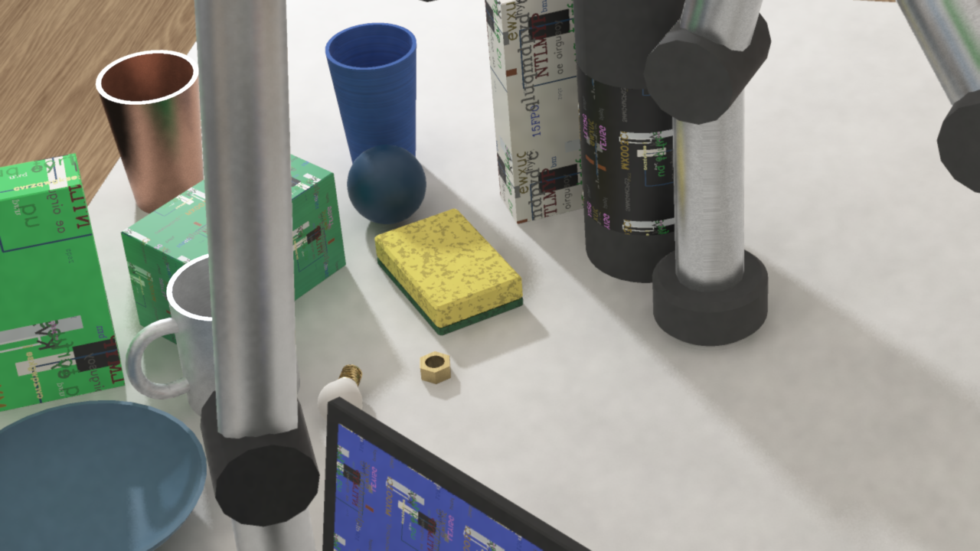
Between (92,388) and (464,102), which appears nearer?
(92,388)

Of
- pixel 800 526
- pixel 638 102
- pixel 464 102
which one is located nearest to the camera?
pixel 800 526

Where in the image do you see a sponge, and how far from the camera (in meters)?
(449, 272), 1.442 meters

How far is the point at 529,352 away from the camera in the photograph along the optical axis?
140.5cm

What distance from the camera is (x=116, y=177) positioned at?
5.276 feet

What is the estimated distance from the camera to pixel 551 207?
1.523 metres

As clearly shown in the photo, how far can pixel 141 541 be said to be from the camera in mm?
1277

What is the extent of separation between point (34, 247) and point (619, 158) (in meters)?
0.380

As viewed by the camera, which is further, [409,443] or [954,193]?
[954,193]

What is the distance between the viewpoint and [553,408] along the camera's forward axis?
1.358 metres

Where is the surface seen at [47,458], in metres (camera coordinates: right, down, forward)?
(-0.276, 0.114, 1.335)

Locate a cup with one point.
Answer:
(155, 123)

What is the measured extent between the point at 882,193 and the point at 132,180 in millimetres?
540

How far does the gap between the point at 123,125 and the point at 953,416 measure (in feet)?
1.998

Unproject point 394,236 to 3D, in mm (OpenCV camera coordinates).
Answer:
(-66, -27, 1480)

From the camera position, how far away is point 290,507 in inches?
44.21

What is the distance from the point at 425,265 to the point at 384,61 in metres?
0.197

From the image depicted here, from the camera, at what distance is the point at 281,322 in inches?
42.06

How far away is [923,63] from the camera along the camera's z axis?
5.442 feet
